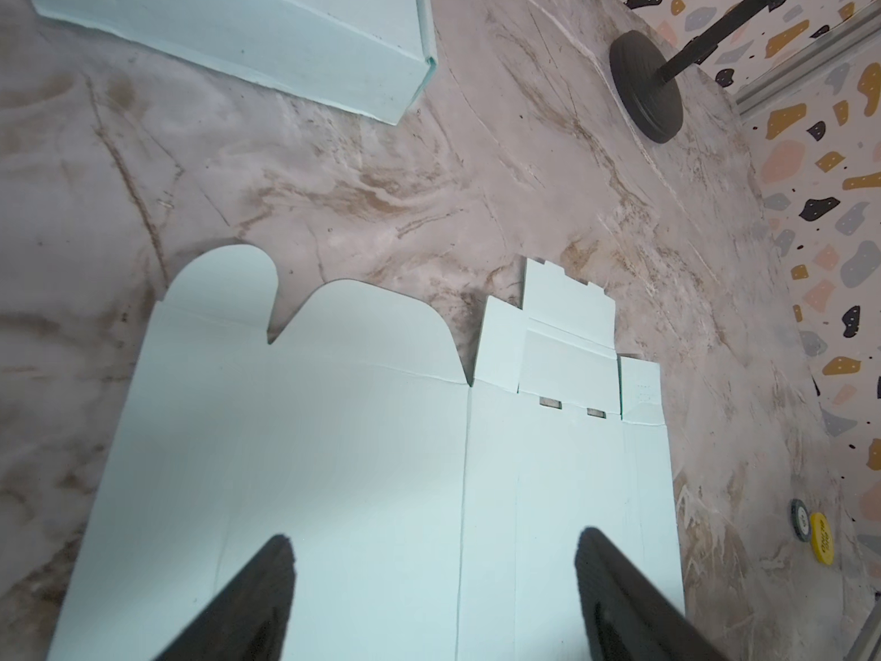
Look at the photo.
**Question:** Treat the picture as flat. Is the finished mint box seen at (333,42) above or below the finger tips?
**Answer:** In the picture, the finished mint box seen at (333,42) is above the finger tips.

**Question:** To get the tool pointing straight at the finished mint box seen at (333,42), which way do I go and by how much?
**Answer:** Shift it 4 centimetres left and 12 centimetres up.

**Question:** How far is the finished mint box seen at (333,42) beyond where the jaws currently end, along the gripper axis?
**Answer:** Around 14 centimetres to go.

